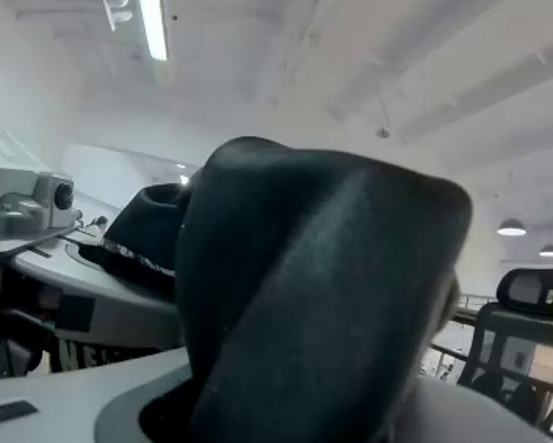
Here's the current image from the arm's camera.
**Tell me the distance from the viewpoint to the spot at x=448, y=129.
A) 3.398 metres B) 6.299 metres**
A) 3.398 metres

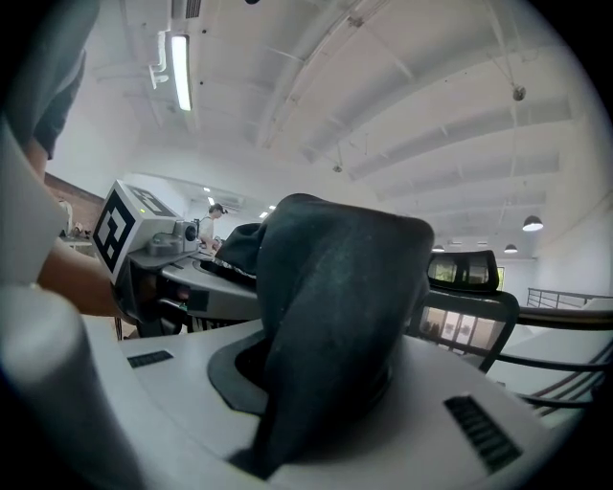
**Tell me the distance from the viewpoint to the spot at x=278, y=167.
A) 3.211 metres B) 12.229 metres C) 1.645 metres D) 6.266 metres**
A) 3.211 metres

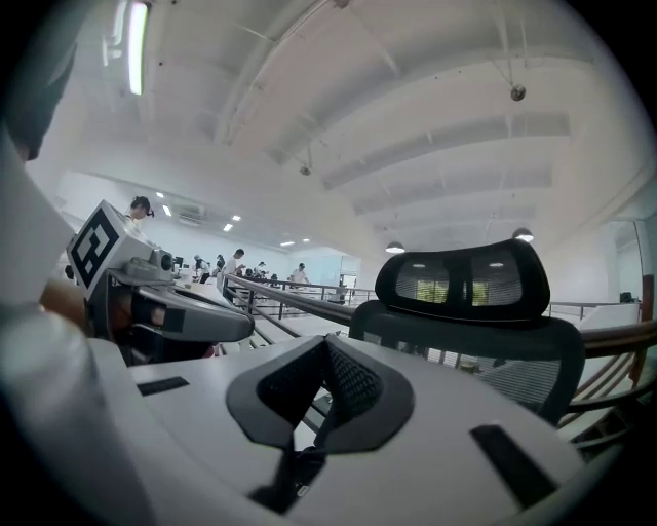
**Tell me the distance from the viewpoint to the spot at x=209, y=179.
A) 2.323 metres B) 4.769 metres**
A) 2.323 metres

